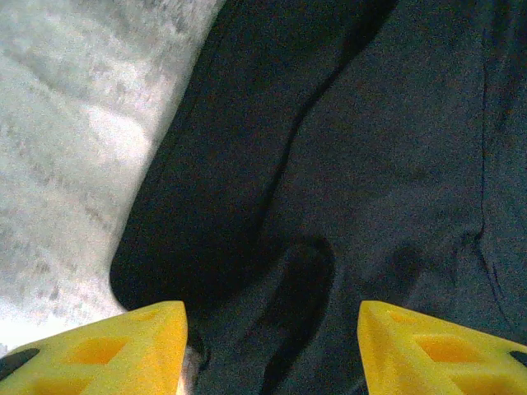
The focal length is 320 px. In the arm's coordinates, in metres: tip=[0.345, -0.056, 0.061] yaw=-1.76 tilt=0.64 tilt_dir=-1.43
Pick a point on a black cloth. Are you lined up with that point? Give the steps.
Black cloth: at (339, 166)
Going straight down, the gripper lands at: (206, 263)
Gap right in the image ≈ 0.069 m
Gap up in the image ≈ 0.034 m
Image right, in the arm's axes = (cos(yaw), sin(yaw)) = (cos(-1.76), sin(-1.76)) = (-0.188, -0.982)
Image up, in the arm's axes = (-sin(yaw), cos(yaw)) = (0.982, -0.188)
Move = gap right × image right + gap up × image up = 0.069 × (-0.188, -0.982) + 0.034 × (0.982, -0.188) = (0.020, -0.074) m
New position = tip + move = (0.345, -0.056) + (0.020, -0.074) = (0.365, -0.130) m
Distance to move = √(0.020² + (-0.074)²) = 0.077 m
Lined up (within 0.02 m)? 0.077 ≥ 0.02, so no
